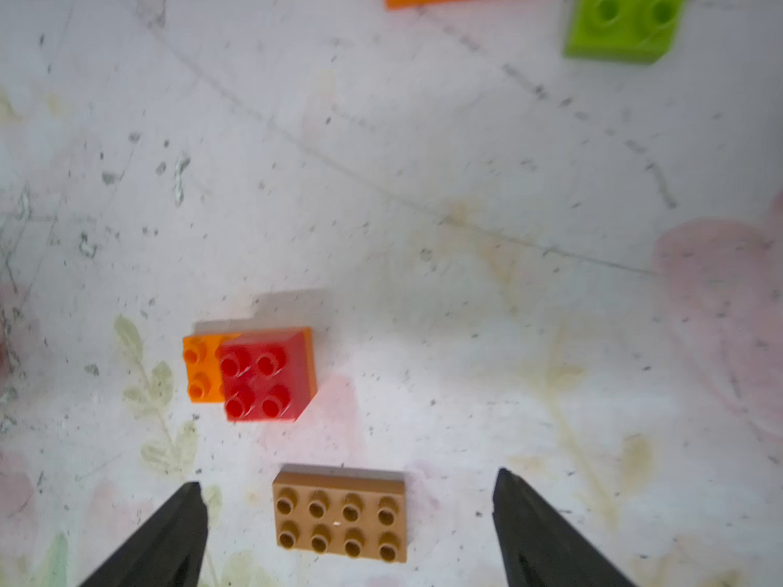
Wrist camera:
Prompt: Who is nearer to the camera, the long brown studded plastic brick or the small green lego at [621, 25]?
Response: small green lego

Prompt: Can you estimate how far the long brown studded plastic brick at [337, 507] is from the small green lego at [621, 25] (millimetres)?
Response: 209

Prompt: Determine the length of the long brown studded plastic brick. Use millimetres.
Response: 62

